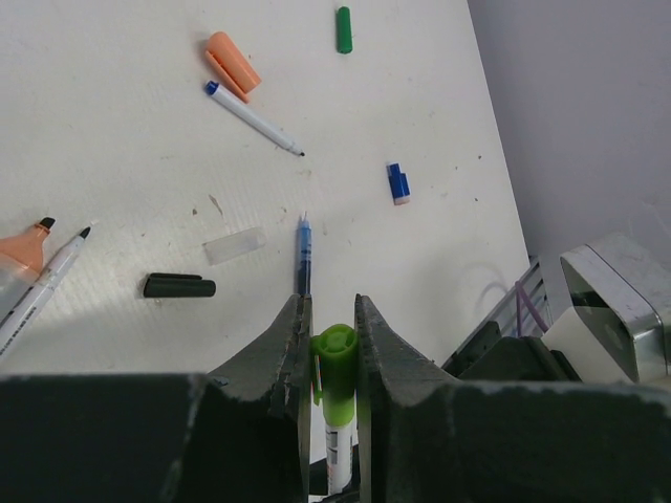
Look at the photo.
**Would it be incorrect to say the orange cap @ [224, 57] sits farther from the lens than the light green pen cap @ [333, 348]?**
no

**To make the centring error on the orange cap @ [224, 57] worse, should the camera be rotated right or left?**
right

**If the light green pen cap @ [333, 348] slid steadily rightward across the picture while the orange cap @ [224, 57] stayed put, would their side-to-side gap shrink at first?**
no

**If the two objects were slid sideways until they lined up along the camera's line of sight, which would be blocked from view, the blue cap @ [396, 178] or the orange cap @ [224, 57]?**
the blue cap

